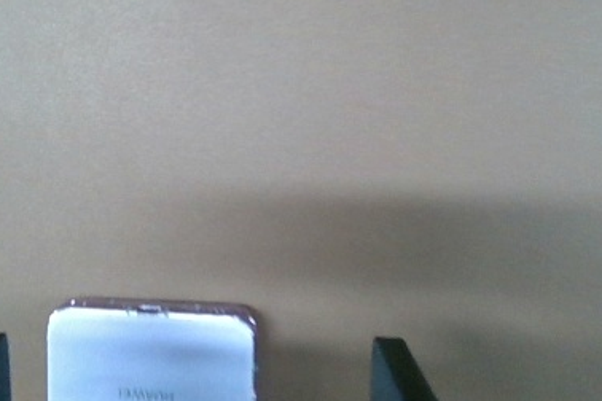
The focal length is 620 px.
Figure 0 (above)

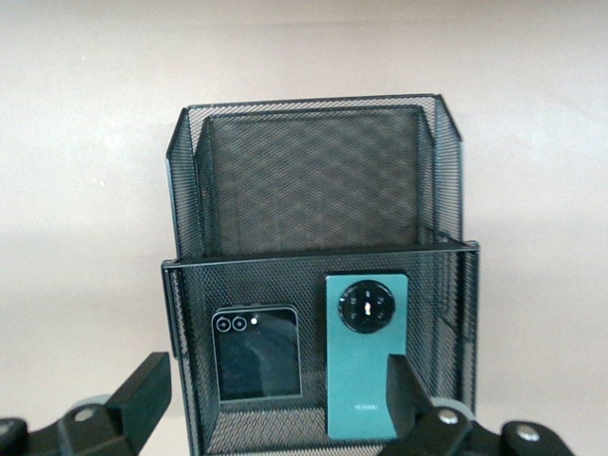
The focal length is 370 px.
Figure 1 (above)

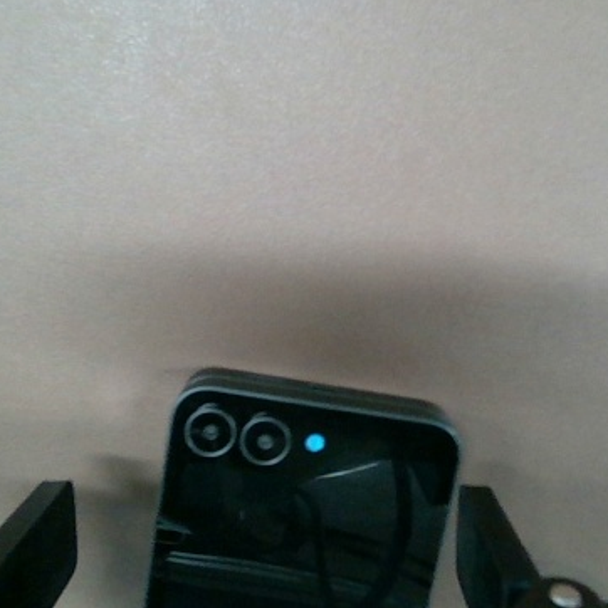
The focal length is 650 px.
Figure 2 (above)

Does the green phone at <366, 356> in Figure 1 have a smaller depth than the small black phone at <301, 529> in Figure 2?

nope

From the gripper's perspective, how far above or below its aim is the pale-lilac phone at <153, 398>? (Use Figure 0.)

4.3 centimeters down

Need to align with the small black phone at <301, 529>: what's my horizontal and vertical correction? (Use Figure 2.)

0.8 centimeters right; 0.3 centimeters down

